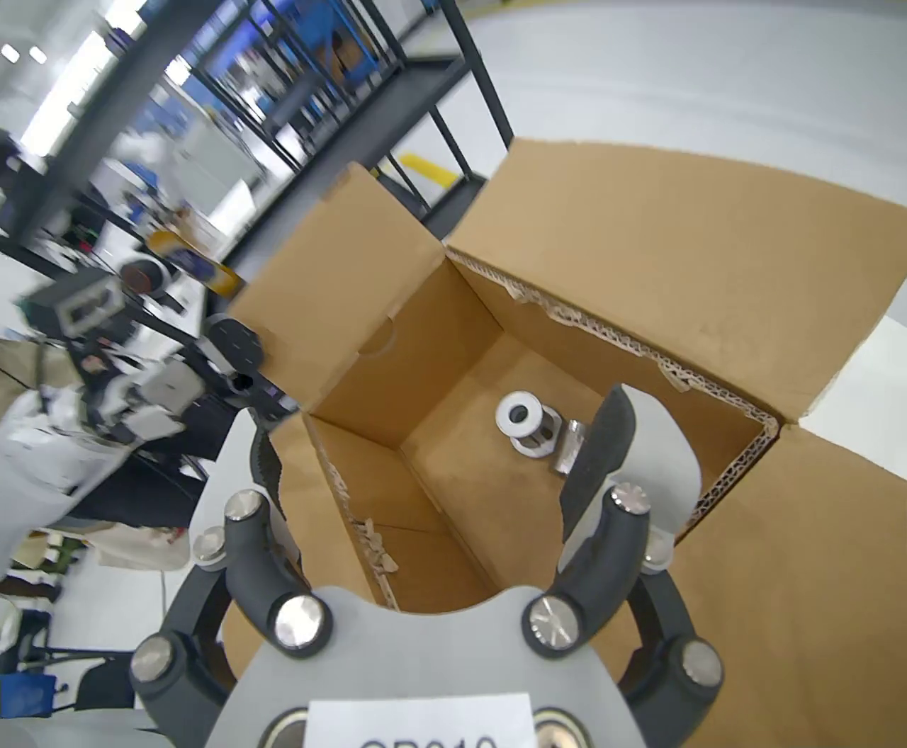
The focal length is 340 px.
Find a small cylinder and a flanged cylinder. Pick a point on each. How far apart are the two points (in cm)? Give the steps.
Small cylinder: at (565, 446), depth ≈ 33.1 cm
Flanged cylinder: at (526, 423), depth ≈ 31.5 cm
Gap across the image ≈ 5.0 cm
Depth gap = 33.1 - 31.5 = 1.6 cm
Distance = sqrt(gap across the image^2 + depth gap^2) = sqrt(5.0^2 + 1.6^2) = 5.2 cm
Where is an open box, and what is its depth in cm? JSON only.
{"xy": [674, 268], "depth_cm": 19.7}
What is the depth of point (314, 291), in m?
0.337
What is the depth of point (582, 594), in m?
0.062
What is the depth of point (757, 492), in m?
0.143
